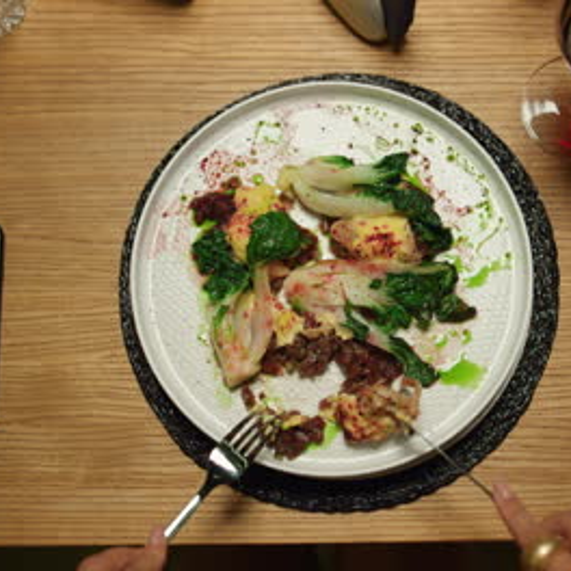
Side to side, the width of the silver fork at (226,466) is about 0.024m.
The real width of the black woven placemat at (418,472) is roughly 0.293m.
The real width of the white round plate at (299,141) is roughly 0.280m.
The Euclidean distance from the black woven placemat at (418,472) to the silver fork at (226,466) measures 0.130m.
